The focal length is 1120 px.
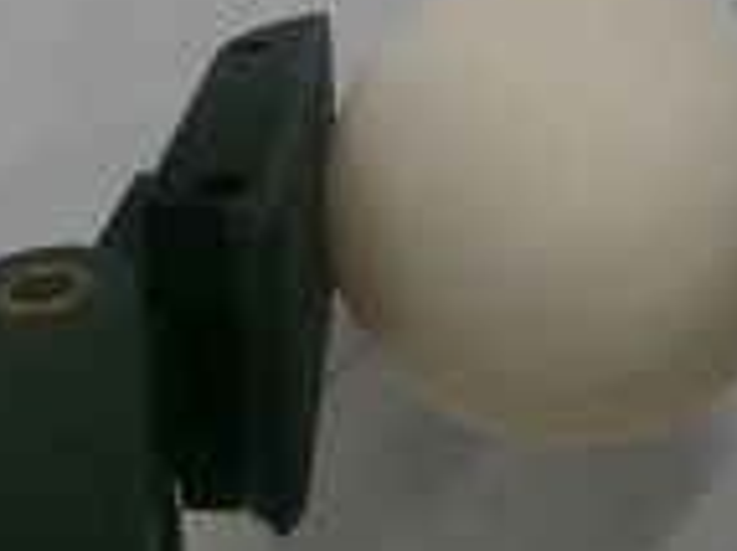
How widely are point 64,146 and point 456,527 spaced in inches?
2.32

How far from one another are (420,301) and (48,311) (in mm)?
24

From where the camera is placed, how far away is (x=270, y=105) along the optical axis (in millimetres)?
88

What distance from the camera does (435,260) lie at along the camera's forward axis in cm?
7.5

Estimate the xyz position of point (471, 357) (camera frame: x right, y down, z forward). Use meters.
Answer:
(0.007, 0.006, 0.077)

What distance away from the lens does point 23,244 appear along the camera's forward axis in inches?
4.84

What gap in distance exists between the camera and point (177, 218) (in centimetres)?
7.6

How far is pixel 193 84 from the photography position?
128mm

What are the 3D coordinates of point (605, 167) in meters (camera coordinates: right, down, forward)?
(0.015, -0.007, 0.071)

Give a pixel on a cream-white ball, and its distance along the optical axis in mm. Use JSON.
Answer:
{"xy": [569, 198], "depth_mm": 71}

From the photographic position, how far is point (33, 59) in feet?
0.422

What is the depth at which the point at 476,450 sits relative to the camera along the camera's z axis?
117 mm

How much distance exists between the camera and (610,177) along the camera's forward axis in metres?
0.071
